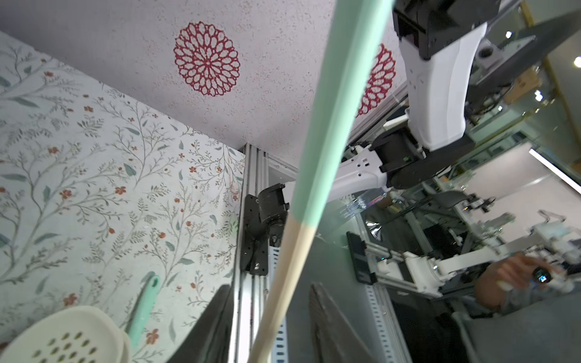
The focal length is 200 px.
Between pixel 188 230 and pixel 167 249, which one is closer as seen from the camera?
pixel 167 249

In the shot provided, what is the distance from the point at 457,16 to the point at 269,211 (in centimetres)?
37.3

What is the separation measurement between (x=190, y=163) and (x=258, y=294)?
342mm

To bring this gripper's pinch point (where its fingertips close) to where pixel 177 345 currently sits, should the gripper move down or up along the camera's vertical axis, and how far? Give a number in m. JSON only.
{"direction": "down", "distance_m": 0.193}

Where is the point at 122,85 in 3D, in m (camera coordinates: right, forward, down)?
(-0.431, 0.571, -0.249)

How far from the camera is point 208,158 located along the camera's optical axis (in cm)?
57.9

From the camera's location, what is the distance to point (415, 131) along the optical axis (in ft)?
1.023

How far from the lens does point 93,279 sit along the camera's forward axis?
305mm

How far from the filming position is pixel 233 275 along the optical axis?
1.424 feet

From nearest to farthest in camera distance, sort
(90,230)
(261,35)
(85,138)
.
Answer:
(90,230) → (85,138) → (261,35)

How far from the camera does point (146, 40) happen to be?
1.634ft

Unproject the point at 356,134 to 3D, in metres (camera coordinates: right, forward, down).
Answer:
(0.268, 0.677, -0.141)

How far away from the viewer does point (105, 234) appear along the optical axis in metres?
0.344

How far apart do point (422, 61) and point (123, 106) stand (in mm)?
617

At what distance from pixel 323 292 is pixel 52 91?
63.3 cm

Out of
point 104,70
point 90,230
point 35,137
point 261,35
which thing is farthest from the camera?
point 104,70

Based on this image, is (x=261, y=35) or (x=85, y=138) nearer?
(x=85, y=138)

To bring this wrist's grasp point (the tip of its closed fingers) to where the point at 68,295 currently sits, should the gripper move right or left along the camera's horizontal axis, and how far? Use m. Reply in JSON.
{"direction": "left", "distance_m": 0.289}

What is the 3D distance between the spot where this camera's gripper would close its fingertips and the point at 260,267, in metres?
0.394

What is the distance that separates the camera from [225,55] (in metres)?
0.525

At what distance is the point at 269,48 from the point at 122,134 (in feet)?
1.307

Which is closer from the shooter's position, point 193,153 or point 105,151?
point 105,151

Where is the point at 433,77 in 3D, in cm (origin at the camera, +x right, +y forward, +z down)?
(17.8, 22.8, -10.8)

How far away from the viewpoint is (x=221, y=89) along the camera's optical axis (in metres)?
0.589

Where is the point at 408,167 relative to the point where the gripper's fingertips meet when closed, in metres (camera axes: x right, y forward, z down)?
(0.221, 0.243, -0.069)

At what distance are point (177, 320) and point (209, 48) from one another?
0.557 meters

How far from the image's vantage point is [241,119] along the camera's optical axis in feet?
2.172
